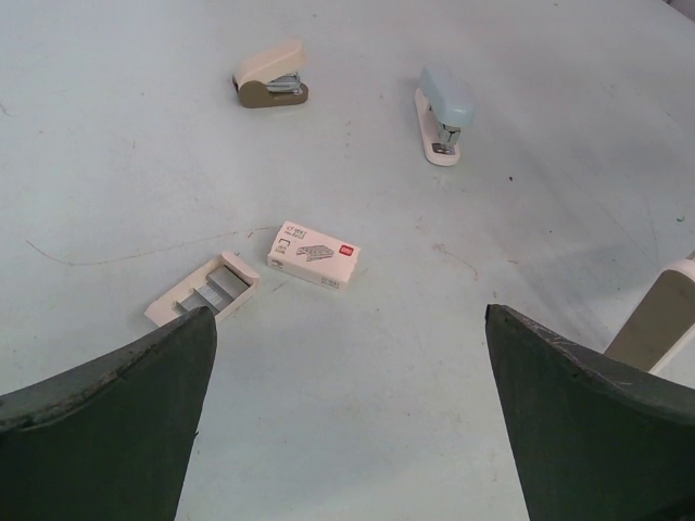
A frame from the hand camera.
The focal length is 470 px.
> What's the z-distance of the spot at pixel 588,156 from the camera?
445 mm or so.
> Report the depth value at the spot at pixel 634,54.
Approximately 604 mm.
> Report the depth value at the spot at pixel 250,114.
Depth: 409 mm.
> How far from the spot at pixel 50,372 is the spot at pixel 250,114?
Roughly 257 mm in a straight line.
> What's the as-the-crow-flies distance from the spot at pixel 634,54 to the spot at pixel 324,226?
It comes to 534 mm.
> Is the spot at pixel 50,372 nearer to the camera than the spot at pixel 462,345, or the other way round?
The spot at pixel 50,372 is in front.
